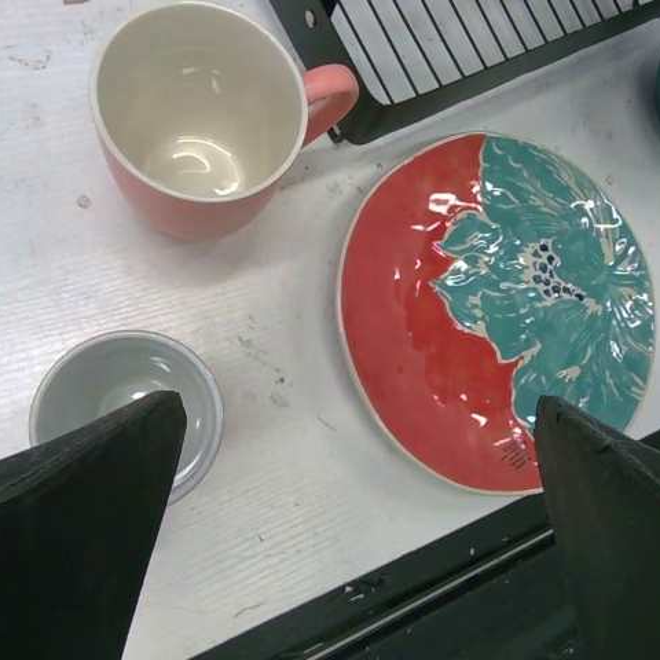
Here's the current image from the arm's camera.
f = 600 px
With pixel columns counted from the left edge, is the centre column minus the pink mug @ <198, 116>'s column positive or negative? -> positive
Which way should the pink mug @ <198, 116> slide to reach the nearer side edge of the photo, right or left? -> left
